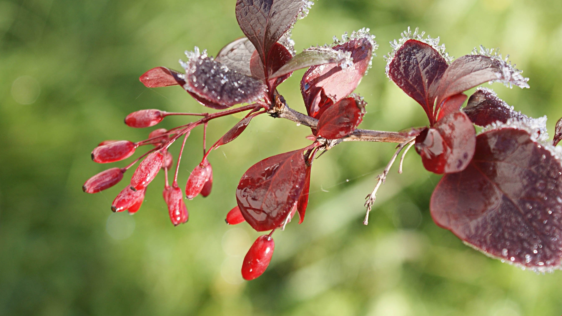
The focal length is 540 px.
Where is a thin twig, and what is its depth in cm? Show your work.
Location: (381, 181)
Opposite edges: (363, 222), (407, 141)
Span in pixels = √((407 - 363)² + (222 - 141)²) = 92 px
True span ≈ 2.0 cm
Distance = focal length × true span / span in pixels = 540 × 2.0 / 92 = 11.7 cm
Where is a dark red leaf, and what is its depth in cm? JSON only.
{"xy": [512, 201], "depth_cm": 9.4}
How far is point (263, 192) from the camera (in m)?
0.110
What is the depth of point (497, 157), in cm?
9.6
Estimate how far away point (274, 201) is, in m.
0.108
